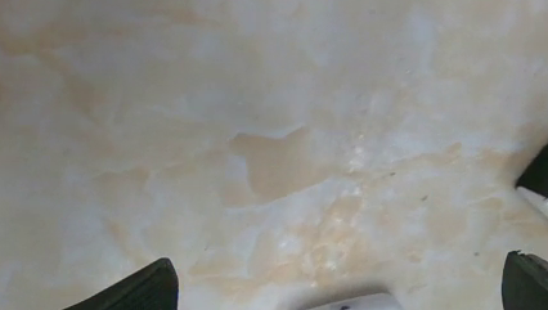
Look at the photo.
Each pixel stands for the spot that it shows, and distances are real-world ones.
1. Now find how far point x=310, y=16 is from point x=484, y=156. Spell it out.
ten centimetres
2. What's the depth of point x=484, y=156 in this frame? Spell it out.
twenty-five centimetres
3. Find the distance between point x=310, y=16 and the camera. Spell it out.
twenty-two centimetres
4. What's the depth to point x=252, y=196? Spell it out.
twenty-three centimetres
